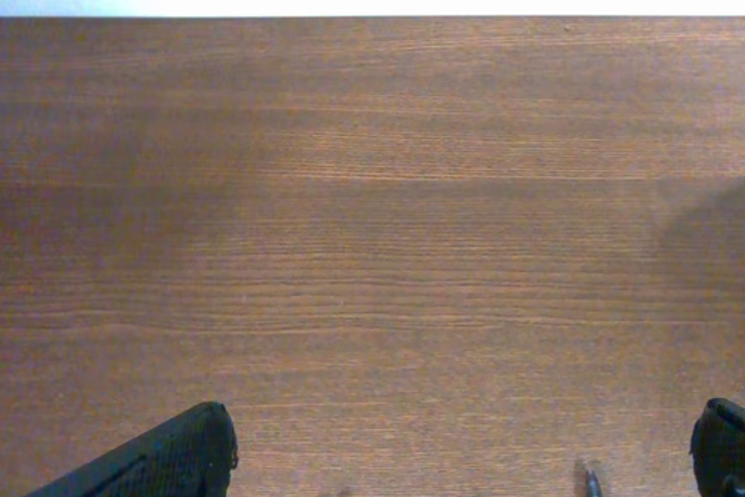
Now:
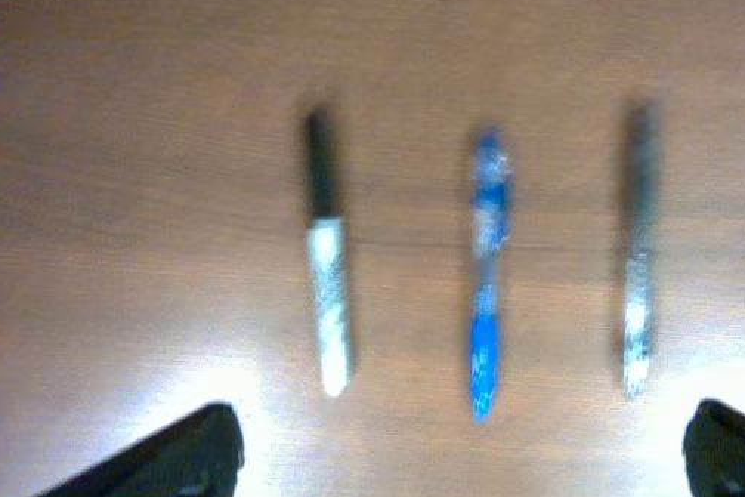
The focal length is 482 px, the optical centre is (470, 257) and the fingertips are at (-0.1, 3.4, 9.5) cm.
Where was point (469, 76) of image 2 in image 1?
[451, 467]
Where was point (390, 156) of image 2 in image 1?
out of view
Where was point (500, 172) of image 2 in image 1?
out of view
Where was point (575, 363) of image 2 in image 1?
out of view
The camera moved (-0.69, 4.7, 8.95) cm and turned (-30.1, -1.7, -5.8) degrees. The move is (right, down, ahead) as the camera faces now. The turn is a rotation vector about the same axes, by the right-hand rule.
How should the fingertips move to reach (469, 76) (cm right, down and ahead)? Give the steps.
In image 1: (451, 467)
Lens distortion: small
Without the rotation = (451, 467) rotated by (30.1, 1.7, 5.8) degrees = (459, 200)
Disparity in y = 200 − 76 = 124 px
Pixels from centre = 200 − 257 = -57 px
Depth = (focal length × move down − pixels from centre × move ahead) ÷ disparity = (482 × 4.7 − (-57) × 8.95) ÷ 124 = (2265.4 − (-510.15)) ÷ 124 = 2775.55 ÷ 124 = 22.4 cm
Right of the camera = (x − centre x) × depth ÷ focal length = (469 − 470) × 22.4 ÷ 482 = 0.0 cm
Down from the camera = (y − centre y) × depth ÷ focal length = (76 − 257) × 22.4 ÷ 482 = -8.4 cm
From the fingertips = (right, down, depth) − fingertips = (0.0, -8.4, 22.4) − (-0.1, 3.4, 9.5) = (0.1, -11.8, 12.9) cm
Between the fingers? no
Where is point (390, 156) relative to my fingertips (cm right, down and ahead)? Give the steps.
In image 1: out of view, so can't triangulate
Depth by eye ≈ 22.6 cm
Right of the camera = (x − centre x) × depth ÷ focal length = (390 − 470) × 22.6 ÷ 482 = -3.8 cm
Down from the camera = (y − centre y) × depth ÷ focal length = (156 − 257) × 22.6 ÷ 482 = -4.7 cm
From the fingertips = (right, down, depth) − fingertips = (-3.8, -4.7, 22.6) − (-0.1, 3.4, 9.5) = (-3.7, -8.1, 13.1) cm
Between the fingers? no
